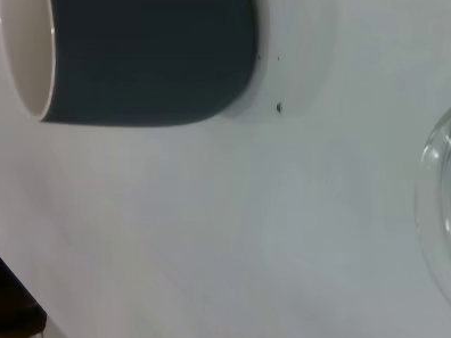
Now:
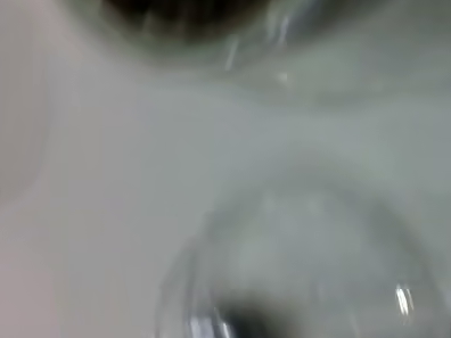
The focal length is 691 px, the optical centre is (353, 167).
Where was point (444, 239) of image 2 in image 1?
out of view
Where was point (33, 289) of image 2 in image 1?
[305, 196]
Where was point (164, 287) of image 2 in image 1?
[430, 193]
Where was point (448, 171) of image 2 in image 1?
out of view
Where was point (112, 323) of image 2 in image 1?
[379, 227]
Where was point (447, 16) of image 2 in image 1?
out of view
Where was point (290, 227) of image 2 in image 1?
out of view
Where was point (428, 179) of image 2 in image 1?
out of view
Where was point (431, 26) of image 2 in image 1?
out of view
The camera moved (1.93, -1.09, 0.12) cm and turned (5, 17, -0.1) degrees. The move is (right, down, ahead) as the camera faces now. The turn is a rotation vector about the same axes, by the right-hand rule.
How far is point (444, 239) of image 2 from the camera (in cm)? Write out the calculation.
Same point in image 1: out of view, so can't triangulate
Depth ≈ 18.0 cm
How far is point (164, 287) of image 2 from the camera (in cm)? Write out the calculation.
Same point in image 1: (430, 193)
Lens distortion: small
With the camera's turn undone = (430, 193) rotated by (-5, -17, 0.1) degrees = (223, 255)
Parallax in x = 223 - 164 = 59 px
Pixels from centre = 223 - 353 = -130 px
Depth = (focal length · move right - pixels from centre · move ahead) / parallax = (691 · 1.93 - (-130) · 0.12) / 59 = (1333.63 - (-15.6)) / 59 = 1349.23 / 59 = 22.9 cm
